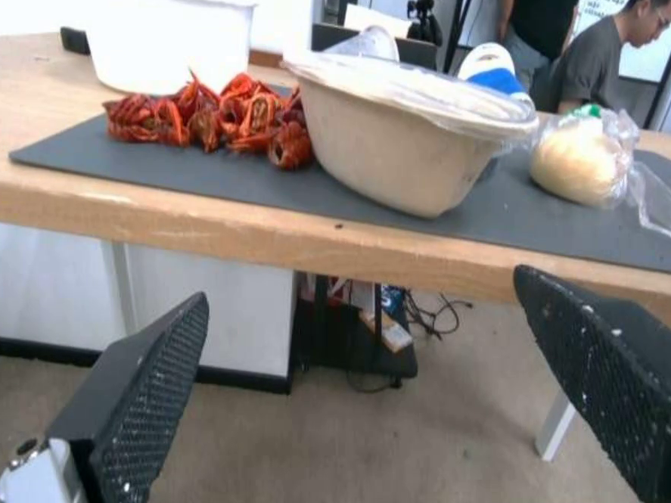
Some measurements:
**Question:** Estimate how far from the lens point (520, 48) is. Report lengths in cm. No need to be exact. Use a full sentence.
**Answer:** Along the camera's viewing axis, point (520, 48) is 205 cm out.

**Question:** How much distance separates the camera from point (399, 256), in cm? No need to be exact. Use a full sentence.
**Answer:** From the viewpoint of this photo, point (399, 256) is 24 cm away.

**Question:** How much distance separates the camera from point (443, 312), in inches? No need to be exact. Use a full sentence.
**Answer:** Point (443, 312) appears at a camera distance of 62 in.

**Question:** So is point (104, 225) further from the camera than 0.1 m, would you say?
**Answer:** Yes

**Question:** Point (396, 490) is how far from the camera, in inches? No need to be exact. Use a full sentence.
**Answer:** Point (396, 490) lies at roughly 37 in from the camera.

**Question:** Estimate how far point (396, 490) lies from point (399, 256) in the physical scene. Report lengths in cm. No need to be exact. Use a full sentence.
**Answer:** The estimated distance from point (396, 490) to point (399, 256) is 86 cm.

